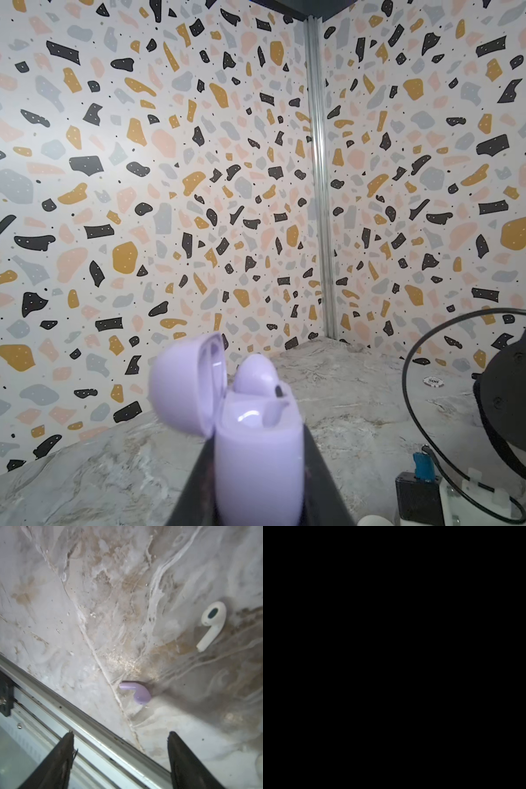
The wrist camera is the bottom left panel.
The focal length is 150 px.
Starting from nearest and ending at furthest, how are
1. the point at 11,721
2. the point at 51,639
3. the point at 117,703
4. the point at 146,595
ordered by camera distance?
the point at 146,595, the point at 117,703, the point at 51,639, the point at 11,721

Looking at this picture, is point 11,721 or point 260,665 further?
point 11,721

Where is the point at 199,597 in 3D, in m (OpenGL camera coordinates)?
(0.048, 0.041, -0.109)

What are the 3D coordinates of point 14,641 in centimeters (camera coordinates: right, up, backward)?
(-17.8, 2.3, -21.1)

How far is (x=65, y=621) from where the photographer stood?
163 mm

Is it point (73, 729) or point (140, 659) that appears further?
point (73, 729)

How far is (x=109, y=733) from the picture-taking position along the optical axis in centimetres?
17.4

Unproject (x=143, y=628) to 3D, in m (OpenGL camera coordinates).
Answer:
(0.010, 0.024, -0.129)

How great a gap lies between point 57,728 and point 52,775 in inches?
6.55

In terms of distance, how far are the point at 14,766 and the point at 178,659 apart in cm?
38.7

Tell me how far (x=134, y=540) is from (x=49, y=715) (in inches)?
8.97

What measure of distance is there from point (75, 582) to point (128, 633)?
0.08 m

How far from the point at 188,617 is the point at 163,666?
0.136ft

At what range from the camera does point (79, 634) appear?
0.520ft

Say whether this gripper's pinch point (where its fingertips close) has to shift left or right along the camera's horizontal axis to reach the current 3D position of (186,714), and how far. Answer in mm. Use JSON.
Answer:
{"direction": "right", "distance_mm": 54}

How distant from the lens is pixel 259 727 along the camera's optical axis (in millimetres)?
111

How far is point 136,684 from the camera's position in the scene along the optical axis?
0.14 meters

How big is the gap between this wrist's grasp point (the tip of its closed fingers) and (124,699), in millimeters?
58

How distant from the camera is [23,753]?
259 millimetres

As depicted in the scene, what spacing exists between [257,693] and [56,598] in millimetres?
200

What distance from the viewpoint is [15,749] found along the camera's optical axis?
27.2 centimetres

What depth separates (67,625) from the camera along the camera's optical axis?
0.16m

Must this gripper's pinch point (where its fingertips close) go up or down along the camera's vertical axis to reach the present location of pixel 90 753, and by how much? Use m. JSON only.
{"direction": "down", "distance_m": 0.066}

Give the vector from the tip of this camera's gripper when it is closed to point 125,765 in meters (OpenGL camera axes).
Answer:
(0.000, -0.065, -0.073)

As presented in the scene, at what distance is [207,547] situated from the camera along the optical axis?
0.333 feet

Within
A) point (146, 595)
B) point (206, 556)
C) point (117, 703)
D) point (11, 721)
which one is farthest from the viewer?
point (11, 721)

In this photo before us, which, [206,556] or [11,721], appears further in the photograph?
[11,721]
